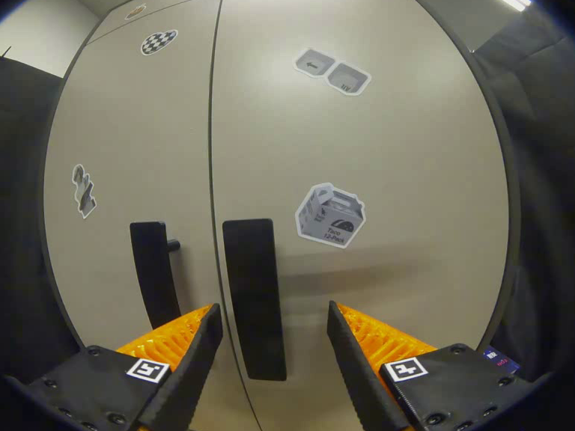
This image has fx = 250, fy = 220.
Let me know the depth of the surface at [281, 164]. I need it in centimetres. Around 15.8 cm
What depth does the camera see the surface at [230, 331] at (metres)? Around 0.167 m
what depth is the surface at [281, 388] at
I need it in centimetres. Around 16.8 cm
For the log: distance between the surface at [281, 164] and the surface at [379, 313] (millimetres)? Around 142 mm
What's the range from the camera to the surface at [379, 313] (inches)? Around 6.2 in
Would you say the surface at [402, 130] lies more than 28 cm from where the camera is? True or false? False
